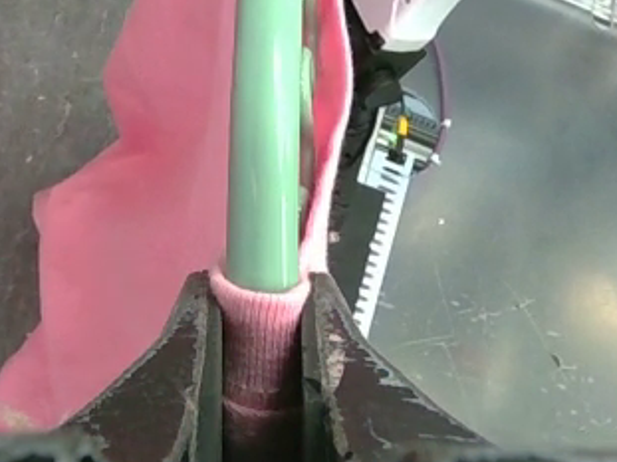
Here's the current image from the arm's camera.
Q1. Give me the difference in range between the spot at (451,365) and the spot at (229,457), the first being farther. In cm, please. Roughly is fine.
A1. 55

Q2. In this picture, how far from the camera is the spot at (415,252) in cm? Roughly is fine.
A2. 70

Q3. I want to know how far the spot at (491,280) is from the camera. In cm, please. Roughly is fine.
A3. 71

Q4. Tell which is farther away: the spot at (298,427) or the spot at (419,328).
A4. spot at (419,328)

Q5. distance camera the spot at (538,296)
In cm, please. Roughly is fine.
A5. 72

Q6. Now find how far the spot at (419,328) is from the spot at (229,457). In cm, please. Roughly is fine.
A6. 56

